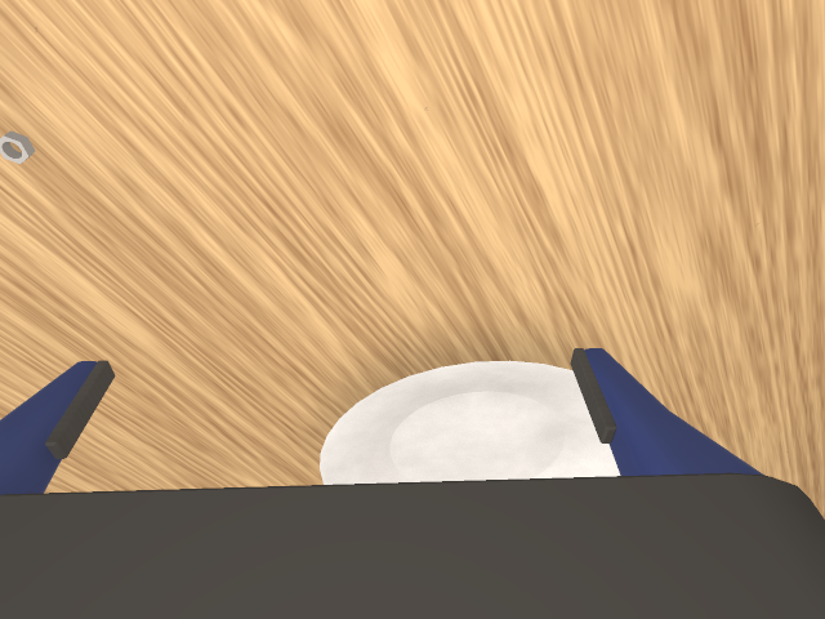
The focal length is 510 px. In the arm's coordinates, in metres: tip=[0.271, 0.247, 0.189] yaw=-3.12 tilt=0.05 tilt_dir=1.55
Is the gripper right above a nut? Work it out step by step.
Nut: at (19, 142)
Where the gripper would land: (364, 164)
Gap right in the image: about -0.126 m
Gap up in the image: about 0.013 m
Image right, in the arm's axes = (cos(yaw), sin(yaw)) = (cos(-3.12), sin(-3.12)) = (-1.000, -0.022)
Image up, in the arm's axes = (-sin(yaw), cos(yaw)) = (0.022, -1.000)
Move = gap right * image right + gap up * image up = -0.126 * (-1.000, -0.022) + 0.013 * (0.022, -1.000) = (0.126, -0.010) m
New position = tip + move = (0.271, 0.247) + (0.126, -0.010) = (0.397, 0.237) m
Length of the move = sqrt(0.126^2 + (-0.010)^2) = 0.126 m
Lined up (within 0.02 m)? 0.126 >= 0.02, so no
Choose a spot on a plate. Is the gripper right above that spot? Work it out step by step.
Plate: at (468, 428)
Where the gripper would land: (364, 164)
Gap right in the image: about 0.051 m
Gap up in the image: about -0.170 m
Image right, in the arm's axes = (cos(yaw), sin(yaw)) = (cos(-3.12), sin(-3.12)) = (-1.000, -0.022)
Image up, in the arm's axes = (-sin(yaw), cos(yaw)) = (0.022, -1.000)
Move = gap right * image right + gap up * image up = 0.051 * (-1.000, -0.022) + (-0.170) * (0.022, -1.000) = (-0.055, 0.169) m
New position = tip + move = (0.271, 0.247) + (-0.055, 0.169) = (0.216, 0.416) m
Length of the move = sqrt((-0.055)^2 + 0.169^2) = 0.178 m
Lined up (within 0.02 m)? 0.178 >= 0.02, so no
